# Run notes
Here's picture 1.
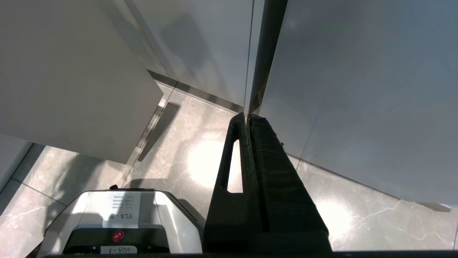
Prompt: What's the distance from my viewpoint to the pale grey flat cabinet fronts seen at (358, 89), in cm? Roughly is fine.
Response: 34cm

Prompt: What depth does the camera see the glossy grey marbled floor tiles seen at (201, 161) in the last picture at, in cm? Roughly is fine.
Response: 86cm

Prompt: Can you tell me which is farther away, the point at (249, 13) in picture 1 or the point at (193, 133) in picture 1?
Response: the point at (193, 133) in picture 1

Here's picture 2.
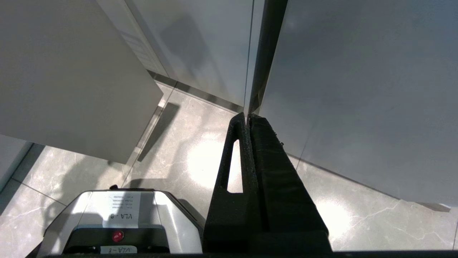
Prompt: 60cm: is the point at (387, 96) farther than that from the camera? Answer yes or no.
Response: no

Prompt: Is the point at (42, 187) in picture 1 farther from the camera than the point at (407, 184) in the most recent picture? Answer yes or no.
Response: yes

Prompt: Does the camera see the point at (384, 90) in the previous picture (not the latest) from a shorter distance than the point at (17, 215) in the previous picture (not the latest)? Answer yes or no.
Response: yes

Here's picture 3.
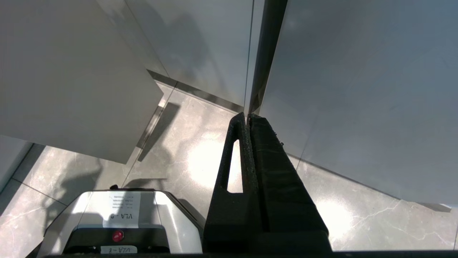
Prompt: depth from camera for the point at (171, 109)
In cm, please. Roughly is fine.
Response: 91cm

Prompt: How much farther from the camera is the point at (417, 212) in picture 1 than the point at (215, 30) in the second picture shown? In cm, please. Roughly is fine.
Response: 27cm

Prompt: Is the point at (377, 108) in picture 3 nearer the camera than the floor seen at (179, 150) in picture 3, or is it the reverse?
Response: the point at (377, 108) in picture 3

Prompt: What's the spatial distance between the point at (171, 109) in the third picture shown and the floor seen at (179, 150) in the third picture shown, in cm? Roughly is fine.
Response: 17cm

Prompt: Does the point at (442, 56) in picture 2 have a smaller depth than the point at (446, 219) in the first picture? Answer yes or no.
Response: yes

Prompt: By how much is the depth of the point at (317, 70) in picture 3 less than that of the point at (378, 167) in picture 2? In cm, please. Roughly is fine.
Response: 26cm

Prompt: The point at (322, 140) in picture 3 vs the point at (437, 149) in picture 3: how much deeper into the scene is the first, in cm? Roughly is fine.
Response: 18cm

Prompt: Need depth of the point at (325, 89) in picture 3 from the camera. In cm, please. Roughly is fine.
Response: 38cm

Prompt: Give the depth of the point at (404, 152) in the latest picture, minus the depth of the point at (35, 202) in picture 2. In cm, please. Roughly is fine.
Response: -38cm

